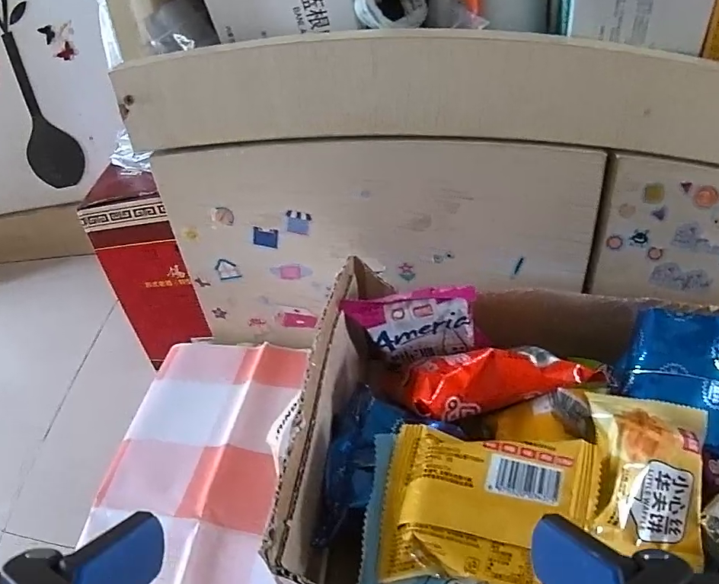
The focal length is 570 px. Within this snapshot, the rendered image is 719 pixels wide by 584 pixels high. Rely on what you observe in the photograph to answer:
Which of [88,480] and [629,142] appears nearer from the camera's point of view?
[629,142]

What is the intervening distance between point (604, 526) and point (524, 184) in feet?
0.596

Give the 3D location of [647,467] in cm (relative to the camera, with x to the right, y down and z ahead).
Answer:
(12.8, 7.3, 21.8)

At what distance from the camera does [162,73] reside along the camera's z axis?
285 millimetres

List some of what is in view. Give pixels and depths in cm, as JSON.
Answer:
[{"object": "blue packet", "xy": [683, 361], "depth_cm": 25.4}, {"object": "yellow waffle packet", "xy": [653, 475], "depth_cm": 21.7}, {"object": "barcode", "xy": [525, 480], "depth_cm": 19.6}, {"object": "orange-and-white checked cloth", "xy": [196, 422], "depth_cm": 35.2}, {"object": "open cardboard box", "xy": [306, 422], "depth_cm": 23.5}, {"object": "pink packet", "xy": [417, 327], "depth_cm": 30.5}]

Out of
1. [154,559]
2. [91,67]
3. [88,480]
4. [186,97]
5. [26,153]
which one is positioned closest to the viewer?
[154,559]

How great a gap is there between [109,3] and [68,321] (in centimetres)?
74.2

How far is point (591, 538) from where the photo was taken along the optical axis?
107mm

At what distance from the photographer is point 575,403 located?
0.837ft

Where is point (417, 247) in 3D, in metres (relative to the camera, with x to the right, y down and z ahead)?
(0.034, -0.027, 0.340)

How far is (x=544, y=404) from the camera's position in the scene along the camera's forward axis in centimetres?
26.2

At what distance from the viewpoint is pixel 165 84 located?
0.949 ft

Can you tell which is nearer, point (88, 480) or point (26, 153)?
point (88, 480)

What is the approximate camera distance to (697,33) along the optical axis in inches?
9.11

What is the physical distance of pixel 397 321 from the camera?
11.83 inches

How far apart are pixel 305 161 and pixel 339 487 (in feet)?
0.582

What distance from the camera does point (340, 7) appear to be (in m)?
0.271

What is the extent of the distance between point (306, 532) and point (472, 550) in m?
0.071
